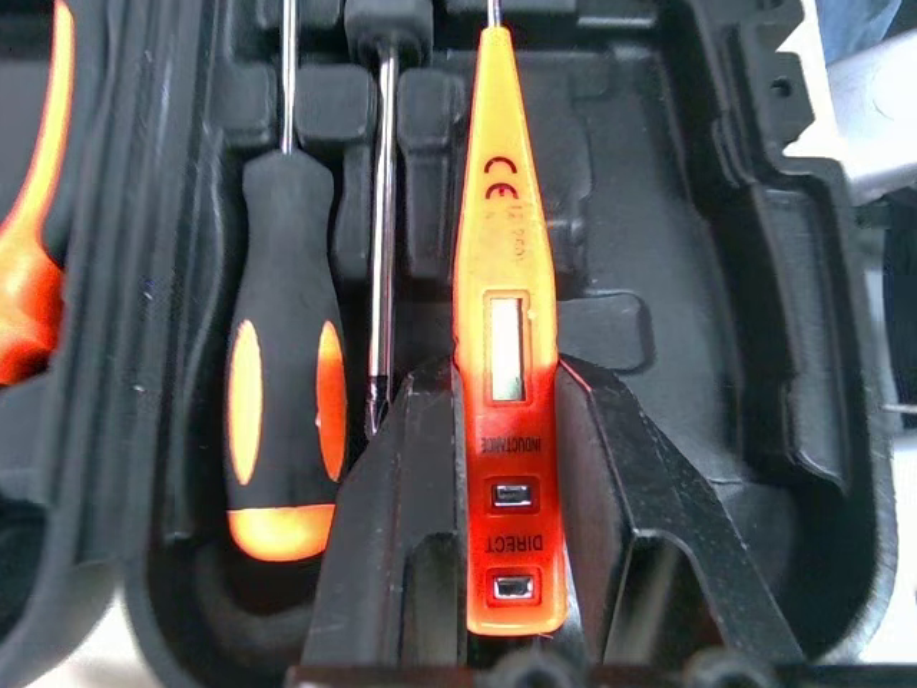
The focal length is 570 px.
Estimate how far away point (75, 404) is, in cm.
9.9
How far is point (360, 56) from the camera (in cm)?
13.2
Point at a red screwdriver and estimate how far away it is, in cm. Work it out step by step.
Position in the image: (505, 330)
Endpoints: (454, 319), (556, 316)
Span in pixels = √((556 − 454)² + (319 − 316)²) = 102 px
True span ≈ 1.6 cm
Distance from the camera = focal length × true span ÷ span in pixels = 570 × 1.6 ÷ 102 = 8.9 cm
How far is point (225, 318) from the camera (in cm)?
11.2
